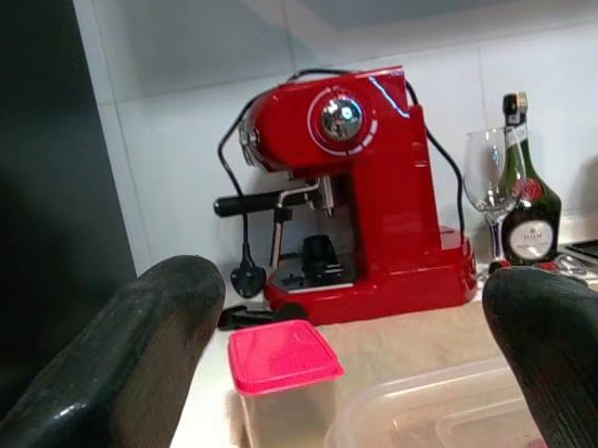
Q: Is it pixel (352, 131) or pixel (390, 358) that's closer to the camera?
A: pixel (390, 358)
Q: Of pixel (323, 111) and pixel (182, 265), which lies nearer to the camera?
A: pixel (182, 265)
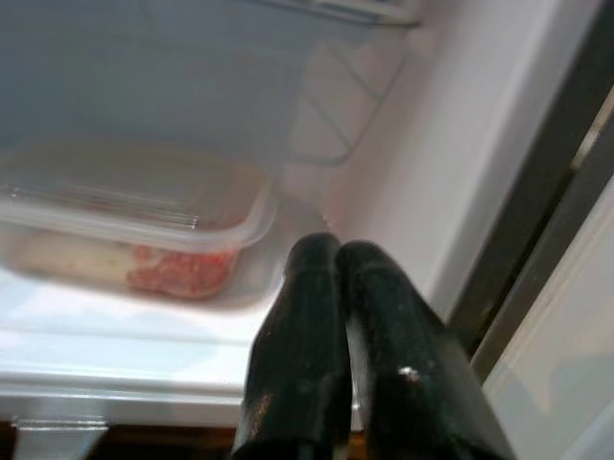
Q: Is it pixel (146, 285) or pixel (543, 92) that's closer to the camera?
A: pixel (543, 92)
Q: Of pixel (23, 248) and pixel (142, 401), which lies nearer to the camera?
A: pixel (142, 401)
